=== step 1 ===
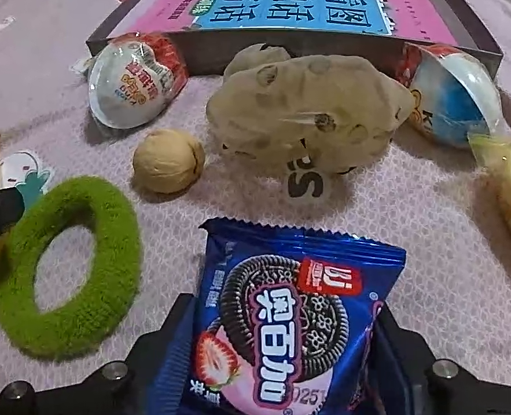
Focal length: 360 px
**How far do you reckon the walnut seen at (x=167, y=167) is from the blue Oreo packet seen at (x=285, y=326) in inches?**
3.5 inches

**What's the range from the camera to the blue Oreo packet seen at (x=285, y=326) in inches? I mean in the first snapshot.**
3.8 inches

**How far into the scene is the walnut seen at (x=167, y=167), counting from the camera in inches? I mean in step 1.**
6.0 inches

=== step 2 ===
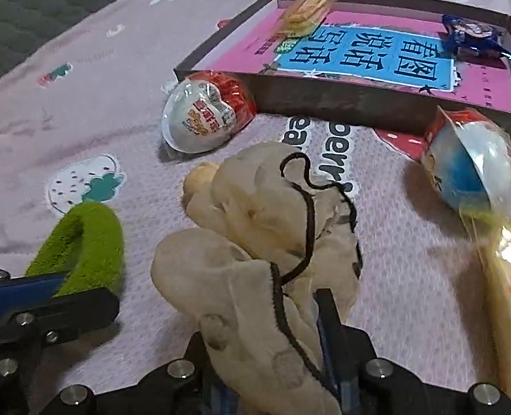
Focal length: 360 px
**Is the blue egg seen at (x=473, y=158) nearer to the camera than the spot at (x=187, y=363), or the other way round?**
the spot at (x=187, y=363)

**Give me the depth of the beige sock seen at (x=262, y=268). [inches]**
3.2 inches

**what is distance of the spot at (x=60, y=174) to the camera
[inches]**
10.4 inches

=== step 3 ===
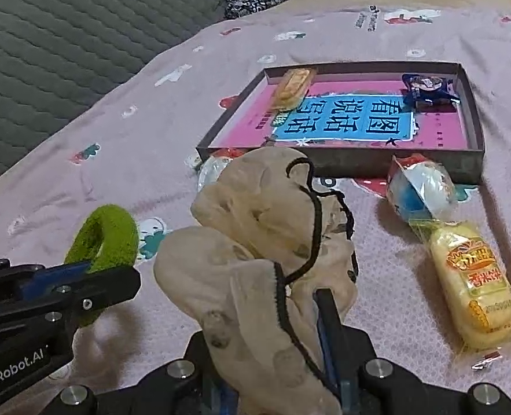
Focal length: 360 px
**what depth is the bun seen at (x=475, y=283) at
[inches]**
6.8 inches

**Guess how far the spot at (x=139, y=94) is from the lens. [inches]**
26.6 inches

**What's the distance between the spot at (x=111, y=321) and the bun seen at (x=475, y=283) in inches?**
10.4 inches

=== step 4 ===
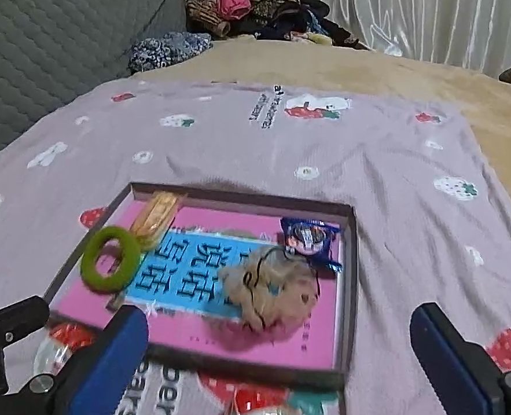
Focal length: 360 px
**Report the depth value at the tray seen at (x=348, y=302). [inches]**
13.0 inches

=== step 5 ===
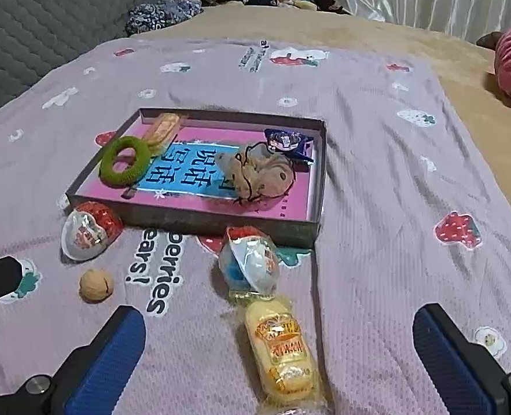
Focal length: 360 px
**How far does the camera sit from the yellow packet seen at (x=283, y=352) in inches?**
9.4 inches

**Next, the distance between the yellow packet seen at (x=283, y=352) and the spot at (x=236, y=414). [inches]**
2.3 inches

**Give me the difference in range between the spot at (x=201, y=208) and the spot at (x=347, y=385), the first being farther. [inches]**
6.9 inches

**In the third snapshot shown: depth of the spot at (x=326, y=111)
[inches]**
17.4 inches

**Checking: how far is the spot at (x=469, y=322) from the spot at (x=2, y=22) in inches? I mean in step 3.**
36.4 inches

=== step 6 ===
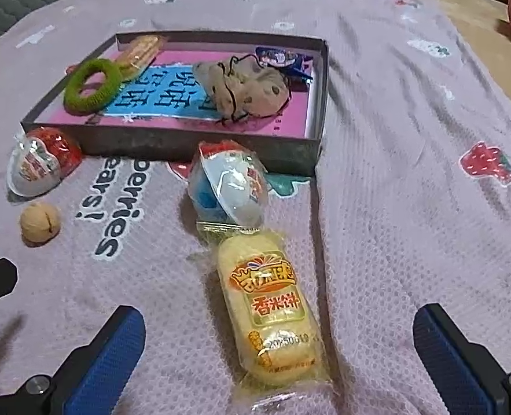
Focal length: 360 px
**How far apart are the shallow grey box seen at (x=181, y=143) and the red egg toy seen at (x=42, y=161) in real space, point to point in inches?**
4.9 inches

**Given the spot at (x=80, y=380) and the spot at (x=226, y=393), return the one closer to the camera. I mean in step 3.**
the spot at (x=226, y=393)

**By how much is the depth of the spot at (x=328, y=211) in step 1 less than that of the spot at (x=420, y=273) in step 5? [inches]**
7.0 inches

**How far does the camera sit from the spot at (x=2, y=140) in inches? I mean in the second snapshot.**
12.9 inches

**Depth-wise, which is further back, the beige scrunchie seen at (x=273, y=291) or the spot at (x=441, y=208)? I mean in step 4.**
the spot at (x=441, y=208)

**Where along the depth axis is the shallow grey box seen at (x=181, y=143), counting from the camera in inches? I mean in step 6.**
11.5 inches

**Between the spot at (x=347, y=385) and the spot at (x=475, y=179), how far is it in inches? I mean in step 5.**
15.0 inches

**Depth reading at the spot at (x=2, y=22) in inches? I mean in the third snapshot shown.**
22.0 inches

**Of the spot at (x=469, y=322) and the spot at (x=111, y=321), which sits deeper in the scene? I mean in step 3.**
the spot at (x=111, y=321)

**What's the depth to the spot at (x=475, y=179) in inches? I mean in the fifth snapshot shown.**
17.9 inches

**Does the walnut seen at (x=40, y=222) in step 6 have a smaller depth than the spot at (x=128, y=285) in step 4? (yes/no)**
yes

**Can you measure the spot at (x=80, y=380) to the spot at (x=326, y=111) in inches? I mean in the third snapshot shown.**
15.9 inches

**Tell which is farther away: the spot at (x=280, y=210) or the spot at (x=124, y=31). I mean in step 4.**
the spot at (x=124, y=31)

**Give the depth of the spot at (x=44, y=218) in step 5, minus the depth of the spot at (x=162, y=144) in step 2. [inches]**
5.3 inches

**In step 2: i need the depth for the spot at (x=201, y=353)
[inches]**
3.4 inches

